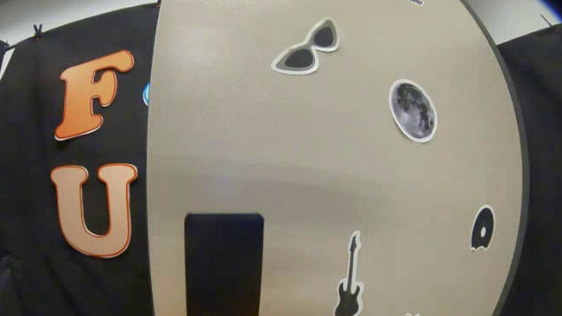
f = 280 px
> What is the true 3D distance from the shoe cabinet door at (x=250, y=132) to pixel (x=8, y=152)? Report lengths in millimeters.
992 mm
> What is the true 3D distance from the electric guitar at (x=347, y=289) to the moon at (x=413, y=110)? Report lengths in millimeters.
147 mm
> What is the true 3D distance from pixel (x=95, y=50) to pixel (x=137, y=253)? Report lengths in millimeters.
782 mm
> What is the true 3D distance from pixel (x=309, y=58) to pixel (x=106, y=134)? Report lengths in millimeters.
710 mm
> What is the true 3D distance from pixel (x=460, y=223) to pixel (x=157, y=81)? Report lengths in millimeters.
241 mm
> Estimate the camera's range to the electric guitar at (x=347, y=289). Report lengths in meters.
0.162 m
